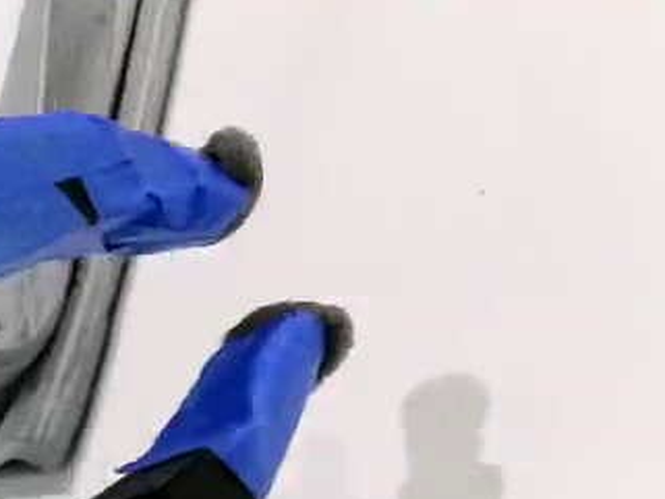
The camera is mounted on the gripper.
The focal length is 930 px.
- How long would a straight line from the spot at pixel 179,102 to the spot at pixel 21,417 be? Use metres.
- approx. 0.113 meters
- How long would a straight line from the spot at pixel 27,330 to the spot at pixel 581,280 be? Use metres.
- approx. 0.204 meters
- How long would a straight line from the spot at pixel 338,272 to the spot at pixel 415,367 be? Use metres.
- approx. 0.038 meters
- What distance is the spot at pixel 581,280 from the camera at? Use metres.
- approx. 0.167 meters
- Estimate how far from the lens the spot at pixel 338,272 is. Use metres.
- approx. 0.218 meters
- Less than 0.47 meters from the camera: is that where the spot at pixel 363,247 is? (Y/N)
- Y
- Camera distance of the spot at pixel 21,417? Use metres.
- approx. 0.300 meters
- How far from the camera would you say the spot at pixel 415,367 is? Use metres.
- approx. 0.188 meters
